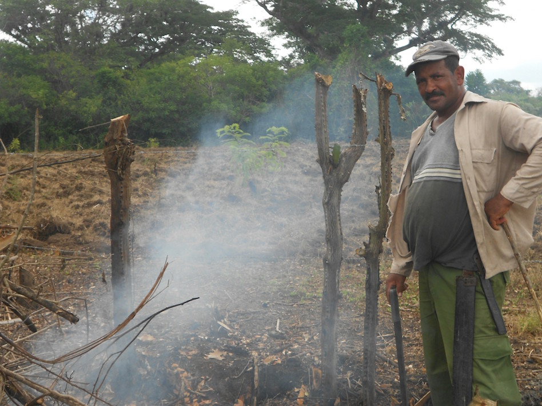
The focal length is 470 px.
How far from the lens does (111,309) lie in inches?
188

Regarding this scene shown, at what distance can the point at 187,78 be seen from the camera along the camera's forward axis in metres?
11.9

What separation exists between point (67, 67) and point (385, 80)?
40.5 ft

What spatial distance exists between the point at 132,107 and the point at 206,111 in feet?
6.44

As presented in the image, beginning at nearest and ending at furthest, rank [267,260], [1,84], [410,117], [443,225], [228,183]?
[443,225] < [267,260] < [228,183] < [1,84] < [410,117]

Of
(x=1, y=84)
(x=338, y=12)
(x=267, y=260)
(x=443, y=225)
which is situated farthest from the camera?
(x=338, y=12)

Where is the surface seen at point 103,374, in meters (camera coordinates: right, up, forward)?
(-1.30, -1.33, 3.66)

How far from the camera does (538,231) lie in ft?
22.3

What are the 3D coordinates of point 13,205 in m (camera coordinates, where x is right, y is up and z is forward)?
(-4.19, -0.04, 7.67)

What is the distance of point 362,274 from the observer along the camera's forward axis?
5986 millimetres

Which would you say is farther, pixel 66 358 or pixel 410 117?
pixel 410 117

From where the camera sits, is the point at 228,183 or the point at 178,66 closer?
the point at 228,183

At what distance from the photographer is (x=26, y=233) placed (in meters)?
6.97

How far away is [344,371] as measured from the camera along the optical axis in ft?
11.9

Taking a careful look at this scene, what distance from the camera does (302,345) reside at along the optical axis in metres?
4.08

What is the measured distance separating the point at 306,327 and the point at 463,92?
9.36 ft

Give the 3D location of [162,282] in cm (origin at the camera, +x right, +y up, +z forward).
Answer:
(-125, -91, 538)

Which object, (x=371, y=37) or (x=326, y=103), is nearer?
(x=326, y=103)

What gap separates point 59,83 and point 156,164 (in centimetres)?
616

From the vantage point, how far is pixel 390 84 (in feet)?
9.93

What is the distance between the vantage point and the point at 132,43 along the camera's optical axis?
17580 mm

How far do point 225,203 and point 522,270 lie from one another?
21.2ft

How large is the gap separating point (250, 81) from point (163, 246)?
6484 millimetres
